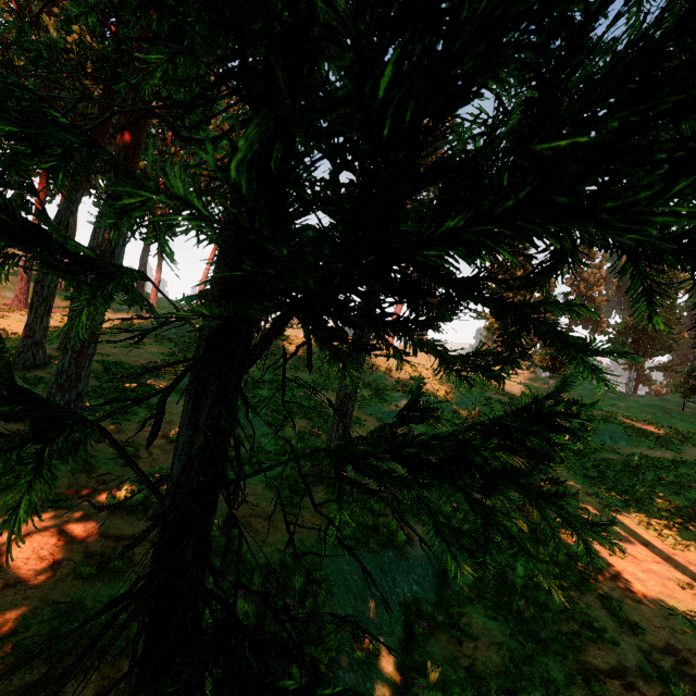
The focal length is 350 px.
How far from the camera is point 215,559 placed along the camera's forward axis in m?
6.20

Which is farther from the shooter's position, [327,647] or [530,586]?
[530,586]

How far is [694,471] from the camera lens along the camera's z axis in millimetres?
18281

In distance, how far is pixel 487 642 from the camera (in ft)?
21.6

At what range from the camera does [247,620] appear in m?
5.15

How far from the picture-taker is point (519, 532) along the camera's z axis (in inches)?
430

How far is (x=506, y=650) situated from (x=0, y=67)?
40532 millimetres

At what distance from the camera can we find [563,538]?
11156 millimetres

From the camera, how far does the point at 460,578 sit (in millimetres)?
2084

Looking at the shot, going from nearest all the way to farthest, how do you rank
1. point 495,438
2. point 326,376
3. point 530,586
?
point 495,438 < point 530,586 < point 326,376

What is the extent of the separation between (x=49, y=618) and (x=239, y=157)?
7024 millimetres

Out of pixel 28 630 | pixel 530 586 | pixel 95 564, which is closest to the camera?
pixel 28 630

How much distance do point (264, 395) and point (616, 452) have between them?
20.6 m

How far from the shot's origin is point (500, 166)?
2.65 ft

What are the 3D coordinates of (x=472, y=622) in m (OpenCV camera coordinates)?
(2.50, 5.50, 6.98)

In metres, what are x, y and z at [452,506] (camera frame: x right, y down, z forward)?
(3.51, 5.29, 11.63)

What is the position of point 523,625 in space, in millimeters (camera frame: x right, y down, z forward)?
(3598, 5692, 7129)

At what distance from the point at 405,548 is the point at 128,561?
560 cm

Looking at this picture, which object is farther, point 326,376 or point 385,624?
point 326,376

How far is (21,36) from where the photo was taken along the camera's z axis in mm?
15453

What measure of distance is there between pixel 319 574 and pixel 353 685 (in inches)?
62.1

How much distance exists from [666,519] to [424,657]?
44.7 feet

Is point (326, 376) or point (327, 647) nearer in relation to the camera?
point (327, 647)
